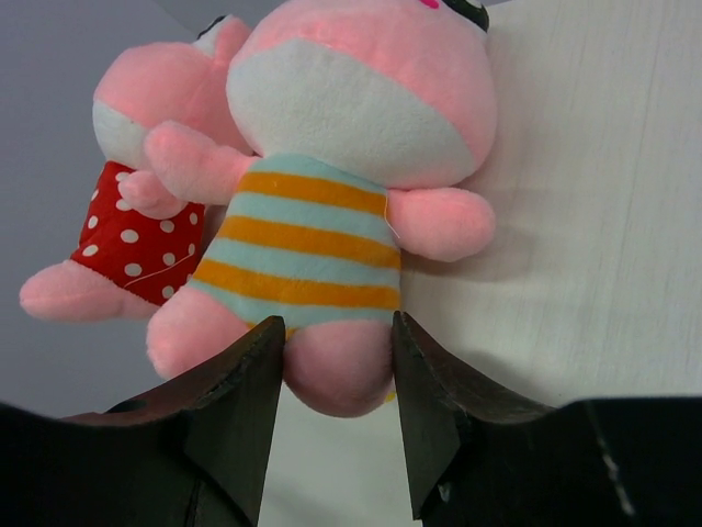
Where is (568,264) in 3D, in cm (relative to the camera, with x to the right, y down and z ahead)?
(7.9, -0.1, 15.9)

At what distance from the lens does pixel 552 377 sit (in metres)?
0.149

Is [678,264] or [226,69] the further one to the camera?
[226,69]

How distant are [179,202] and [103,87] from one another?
0.238ft

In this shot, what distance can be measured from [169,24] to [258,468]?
76.9 cm

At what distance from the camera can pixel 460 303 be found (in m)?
0.179

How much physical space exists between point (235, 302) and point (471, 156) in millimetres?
98

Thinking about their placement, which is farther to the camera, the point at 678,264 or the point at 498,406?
the point at 678,264

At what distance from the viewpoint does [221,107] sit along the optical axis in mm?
230

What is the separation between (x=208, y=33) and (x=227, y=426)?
0.221 m

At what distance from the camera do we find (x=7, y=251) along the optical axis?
0.576 m

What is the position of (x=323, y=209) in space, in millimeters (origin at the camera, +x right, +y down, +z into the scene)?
(-11, -20, 153)

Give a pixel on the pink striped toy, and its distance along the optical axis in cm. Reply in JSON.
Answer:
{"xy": [318, 236], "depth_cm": 15.1}

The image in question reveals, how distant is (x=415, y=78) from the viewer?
0.142m

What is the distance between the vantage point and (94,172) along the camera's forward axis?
63.7cm

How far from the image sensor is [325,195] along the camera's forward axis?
15.4cm

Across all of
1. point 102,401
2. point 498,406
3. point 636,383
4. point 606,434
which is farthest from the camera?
point 102,401

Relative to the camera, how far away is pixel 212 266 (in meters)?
0.154
